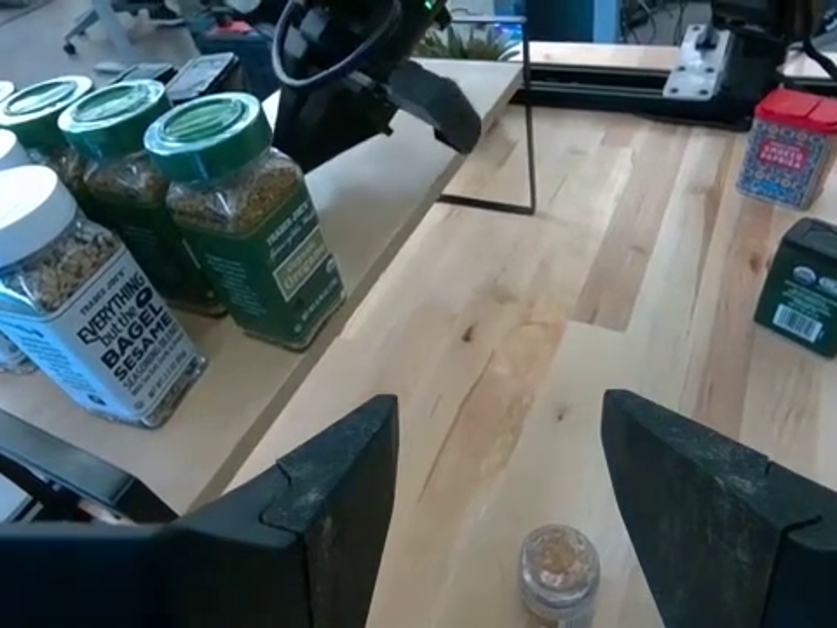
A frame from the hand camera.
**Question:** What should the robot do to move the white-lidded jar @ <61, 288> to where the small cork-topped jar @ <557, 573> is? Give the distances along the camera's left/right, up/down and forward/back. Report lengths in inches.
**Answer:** right 7.4 inches, down 5.2 inches, forward 2.9 inches

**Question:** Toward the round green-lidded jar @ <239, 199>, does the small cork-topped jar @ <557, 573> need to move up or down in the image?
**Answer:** up

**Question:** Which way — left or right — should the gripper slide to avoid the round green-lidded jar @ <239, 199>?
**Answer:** right

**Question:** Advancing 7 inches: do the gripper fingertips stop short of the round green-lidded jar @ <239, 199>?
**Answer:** no

